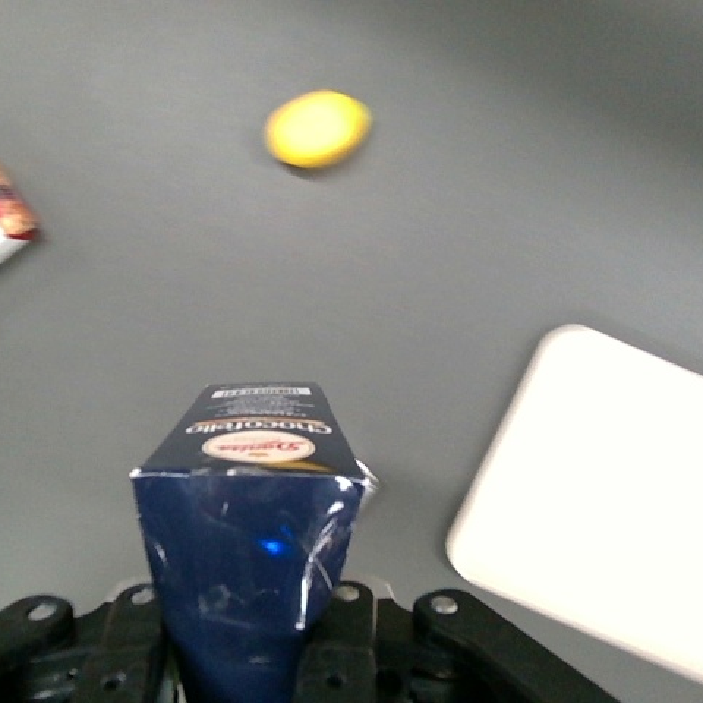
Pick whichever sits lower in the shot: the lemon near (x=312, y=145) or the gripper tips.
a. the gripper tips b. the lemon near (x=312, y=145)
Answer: a
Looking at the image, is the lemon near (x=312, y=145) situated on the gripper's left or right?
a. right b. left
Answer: a
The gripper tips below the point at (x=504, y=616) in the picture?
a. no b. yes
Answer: a
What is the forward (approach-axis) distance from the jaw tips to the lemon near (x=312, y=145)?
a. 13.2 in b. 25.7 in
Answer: a
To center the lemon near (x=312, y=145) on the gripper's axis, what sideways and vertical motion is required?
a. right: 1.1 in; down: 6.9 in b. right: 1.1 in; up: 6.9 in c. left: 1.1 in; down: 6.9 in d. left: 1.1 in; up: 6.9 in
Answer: b
